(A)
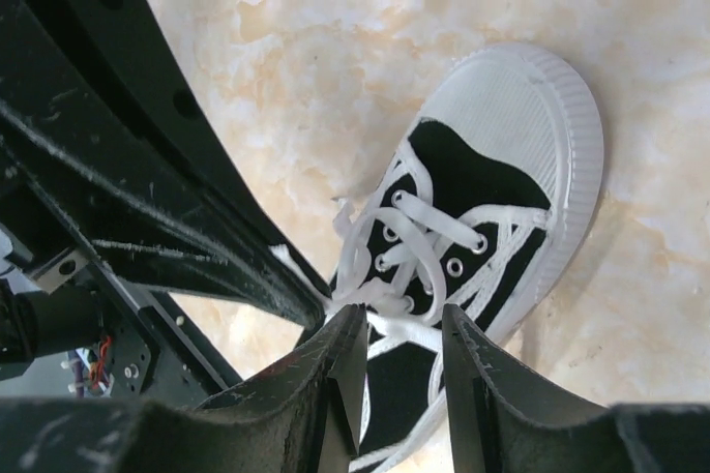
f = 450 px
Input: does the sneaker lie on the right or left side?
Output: Right
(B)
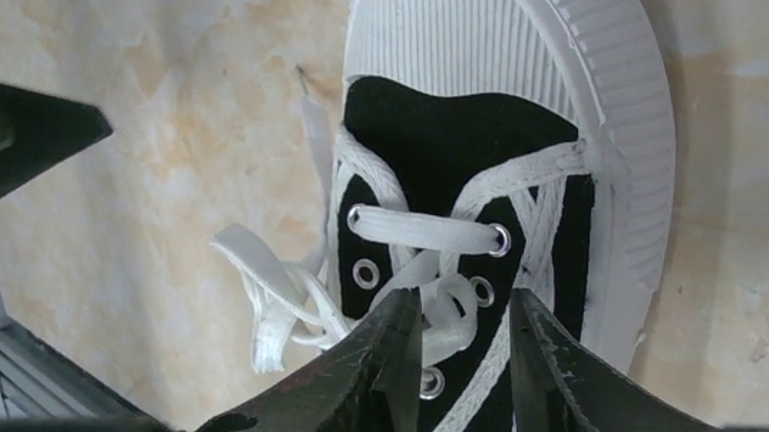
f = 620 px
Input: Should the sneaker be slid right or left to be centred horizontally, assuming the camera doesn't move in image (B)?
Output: Left
